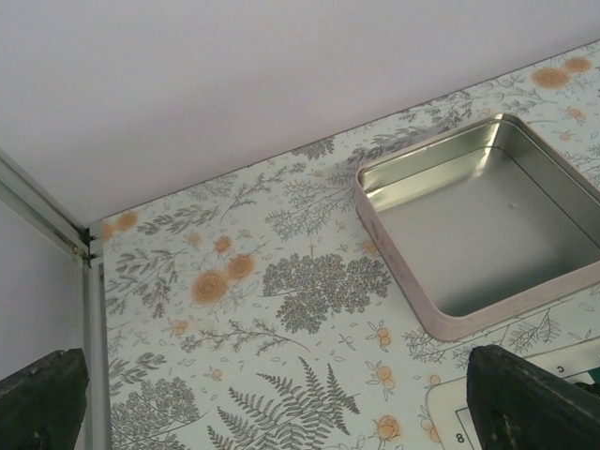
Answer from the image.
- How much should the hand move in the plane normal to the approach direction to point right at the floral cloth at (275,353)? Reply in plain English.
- Shift 0.3 centimetres to the right and 20.5 centimetres down.
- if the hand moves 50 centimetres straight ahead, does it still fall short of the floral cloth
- no
